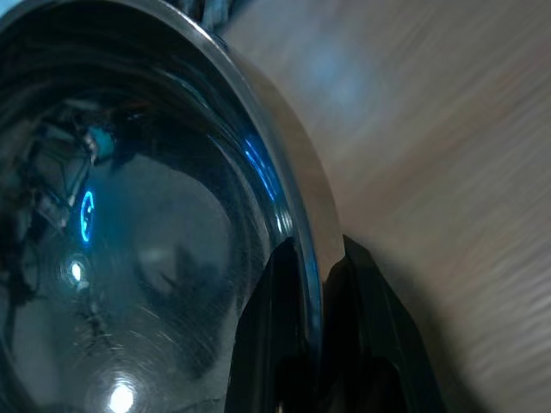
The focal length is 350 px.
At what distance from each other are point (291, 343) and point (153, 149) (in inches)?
3.79

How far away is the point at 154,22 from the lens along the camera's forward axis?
9.1 centimetres

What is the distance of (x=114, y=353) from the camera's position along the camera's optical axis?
0.462ft

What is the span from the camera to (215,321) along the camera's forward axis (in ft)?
0.404

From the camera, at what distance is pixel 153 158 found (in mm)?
136

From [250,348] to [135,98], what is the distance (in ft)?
0.342

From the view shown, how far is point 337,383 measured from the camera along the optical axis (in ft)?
0.228

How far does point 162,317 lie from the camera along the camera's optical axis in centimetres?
13.2

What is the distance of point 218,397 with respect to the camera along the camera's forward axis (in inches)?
4.65

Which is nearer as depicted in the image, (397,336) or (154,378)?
(397,336)

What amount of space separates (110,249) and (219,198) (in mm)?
56

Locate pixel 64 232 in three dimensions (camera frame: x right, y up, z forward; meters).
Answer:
(-0.092, -0.013, 0.155)

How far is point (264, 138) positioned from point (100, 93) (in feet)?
0.318

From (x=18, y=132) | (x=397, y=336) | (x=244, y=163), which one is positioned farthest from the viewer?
(x=18, y=132)

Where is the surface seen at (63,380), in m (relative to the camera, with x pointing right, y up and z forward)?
(-0.089, -0.075, 0.149)

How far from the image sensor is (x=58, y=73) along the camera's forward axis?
13.8 cm

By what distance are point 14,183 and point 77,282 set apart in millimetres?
54

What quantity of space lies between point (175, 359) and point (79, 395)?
0.168ft

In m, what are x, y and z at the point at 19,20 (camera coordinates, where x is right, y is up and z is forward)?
(-0.084, 0.060, 0.117)

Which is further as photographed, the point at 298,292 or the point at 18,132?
the point at 18,132

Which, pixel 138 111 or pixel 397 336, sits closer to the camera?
pixel 397 336

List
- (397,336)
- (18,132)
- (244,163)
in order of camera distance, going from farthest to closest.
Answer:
(18,132)
(244,163)
(397,336)

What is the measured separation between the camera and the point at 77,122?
14.8cm
